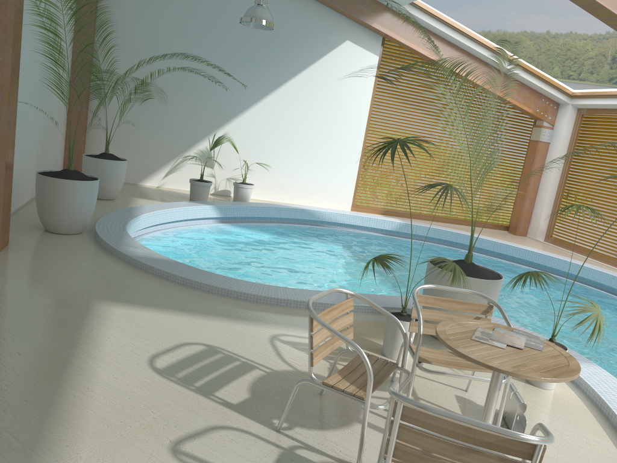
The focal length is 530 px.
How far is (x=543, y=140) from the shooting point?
1197 centimetres

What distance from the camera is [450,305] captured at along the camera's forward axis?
3.56m

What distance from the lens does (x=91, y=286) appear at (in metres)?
4.58

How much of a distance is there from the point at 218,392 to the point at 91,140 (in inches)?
317

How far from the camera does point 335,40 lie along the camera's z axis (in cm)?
1065

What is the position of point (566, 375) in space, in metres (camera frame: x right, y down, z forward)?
(1.18, 0.66, 2.43)

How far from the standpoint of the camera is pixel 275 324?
4.41m

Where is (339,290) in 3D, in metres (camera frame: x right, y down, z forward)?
(0.18, 0.35, 3.16)

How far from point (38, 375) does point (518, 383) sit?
332 cm

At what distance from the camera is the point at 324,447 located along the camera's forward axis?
282 centimetres

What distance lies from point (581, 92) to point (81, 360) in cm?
1122

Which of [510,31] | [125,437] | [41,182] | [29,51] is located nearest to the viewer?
[125,437]

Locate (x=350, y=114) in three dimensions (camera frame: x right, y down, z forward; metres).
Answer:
(0.87, -2.41, 11.07)

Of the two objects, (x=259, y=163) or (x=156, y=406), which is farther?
(x=259, y=163)

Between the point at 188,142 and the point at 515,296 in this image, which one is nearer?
the point at 515,296

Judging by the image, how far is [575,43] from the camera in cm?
1603

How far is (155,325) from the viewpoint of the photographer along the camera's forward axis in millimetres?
3988

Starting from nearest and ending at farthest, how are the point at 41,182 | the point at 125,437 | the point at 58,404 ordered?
the point at 125,437
the point at 58,404
the point at 41,182

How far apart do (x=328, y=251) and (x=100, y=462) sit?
252 inches

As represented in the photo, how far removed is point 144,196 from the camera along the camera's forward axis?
365 inches

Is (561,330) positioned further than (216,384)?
Yes

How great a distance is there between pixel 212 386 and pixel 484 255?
8.41 metres

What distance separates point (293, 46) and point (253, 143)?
2.04 meters
